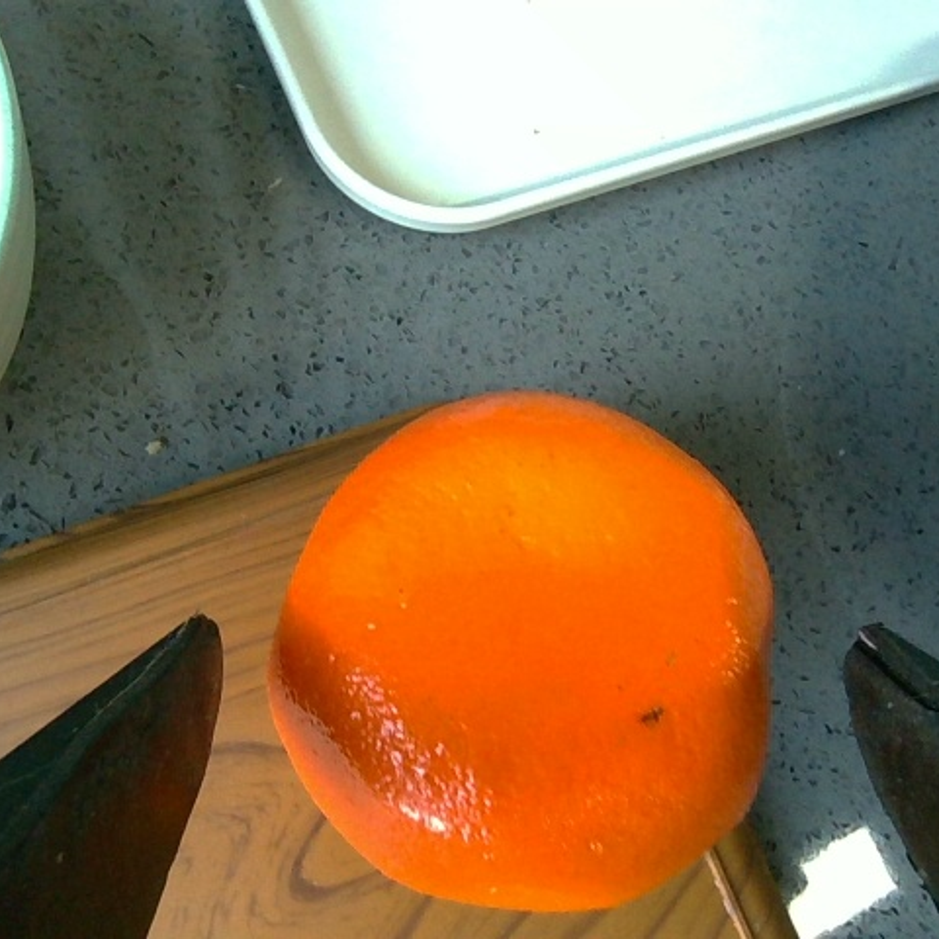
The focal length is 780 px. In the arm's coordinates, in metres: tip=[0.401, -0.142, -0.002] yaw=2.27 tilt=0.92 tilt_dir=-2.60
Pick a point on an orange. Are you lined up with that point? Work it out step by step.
Orange: pixel (521, 675)
Where the gripper would land if it went straight down: (529, 645)
Offset right in the picture: about -0.005 m
Offset up in the picture: about -0.005 m
Picture right, in the arm's axes = (cos(yaw), sin(yaw)) = (cos(2.27), sin(2.27)) = (-0.644, 0.765)
Picture up, in the arm's axes = (-sin(yaw), cos(yaw)) = (-0.765, -0.644)
Move = offset right * picture right + offset up * picture up = -0.005 * (-0.644, 0.765) + (-0.005) * (-0.765, -0.644) = (0.007, -0.001) m
Target = tip + move = (0.401, -0.142) + (0.007, -0.001) = (0.408, -0.143) m
Distance to move = sqrt(0.007^2 + (-0.001)^2) = 0.007 m
Lined up (within 0.02 m)? 0.007 < 0.02, so yes
